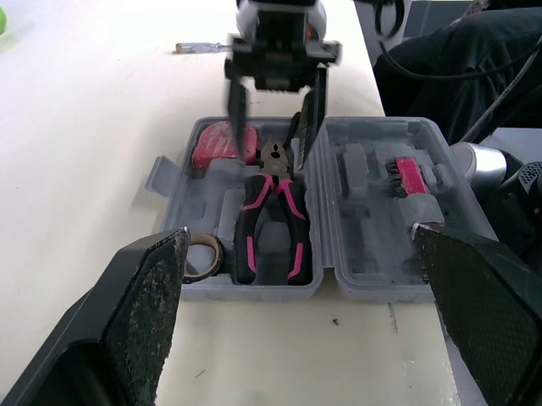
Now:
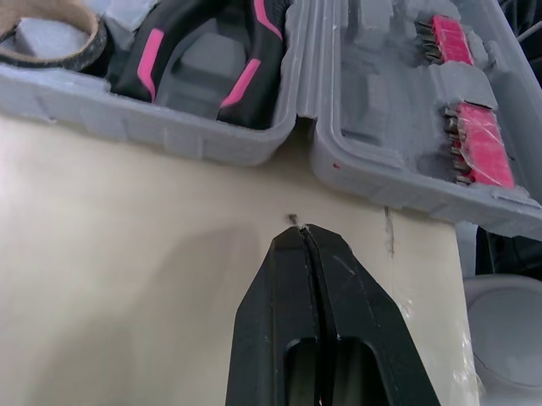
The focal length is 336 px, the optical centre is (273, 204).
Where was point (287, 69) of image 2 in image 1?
[313, 239]
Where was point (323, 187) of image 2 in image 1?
[348, 299]
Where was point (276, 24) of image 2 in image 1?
[301, 211]
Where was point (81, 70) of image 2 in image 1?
[217, 272]
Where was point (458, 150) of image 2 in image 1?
[422, 258]
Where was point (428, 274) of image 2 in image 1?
[418, 338]
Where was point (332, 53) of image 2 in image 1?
[335, 223]
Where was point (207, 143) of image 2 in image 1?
[283, 294]
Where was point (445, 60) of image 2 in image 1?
[407, 194]
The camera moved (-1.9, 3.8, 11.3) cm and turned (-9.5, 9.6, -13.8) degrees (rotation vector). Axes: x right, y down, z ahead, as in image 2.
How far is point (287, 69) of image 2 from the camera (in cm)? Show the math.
In image 1: (313, 239)
Lens distortion: small
With the camera's turn undone = (313, 239) rotated by (9.5, -9.6, 13.8) degrees = (254, 185)
Shift in y = 185 - 69 = 116 px
Pixels from centre = 185 - 204 = -19 px
Depth = (focal length * move down - pixels from centre * move ahead) / shift = (336 * 3.8 - (-19) * 11.3) / 116 = (1276.8 - (-214.7)) / 116 = 1491.5 / 116 = 12.9 cm
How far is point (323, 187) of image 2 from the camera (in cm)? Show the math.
In image 1: (348, 299)
Lens distortion: small
With the camera's turn undone = (348, 299) rotated by (9.5, -9.6, 13.8) degrees = (272, 248)
Shift in y = 248 - 187 = 61 px
Pixels from centre = 248 - 204 = 44 px
Depth = (focal length * move down - pixels from centre * move ahead) / shift = (336 * 3.8 - 44 * 11.3) / 61 = (1276.8 - 497.2) / 61 = 779.6 / 61 = 12.8 cm
